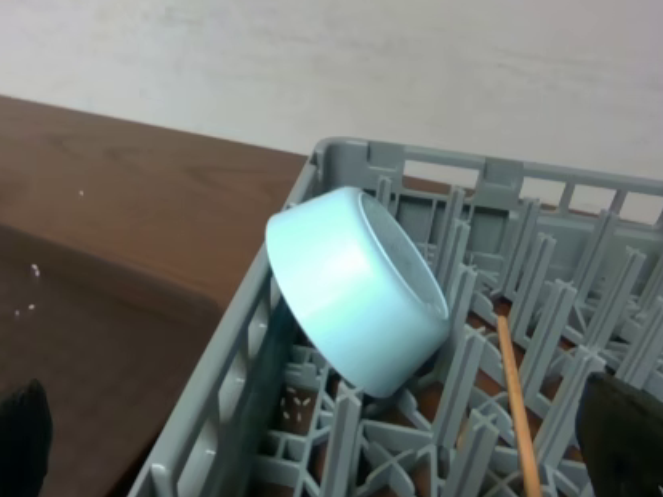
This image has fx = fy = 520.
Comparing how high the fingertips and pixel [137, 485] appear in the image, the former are higher.
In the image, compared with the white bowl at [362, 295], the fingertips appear lower.
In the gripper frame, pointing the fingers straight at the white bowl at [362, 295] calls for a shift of 0.022 m to the right and 0.055 m down.
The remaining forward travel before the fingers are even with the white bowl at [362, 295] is 0.133 m.
